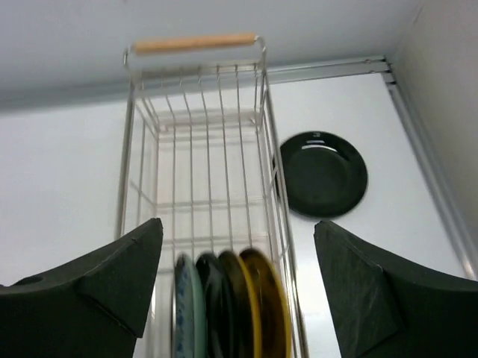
the teal plate at 187,313 L/R: left
claw tip to the dish rack at 195,42 distance (cm): 28.3
lateral gap to the black plate at 213,310 (cm; positive means right): -2.5
lateral correction for the mustard-yellow plate at 269,313 (cm; count right as positive): +2.4
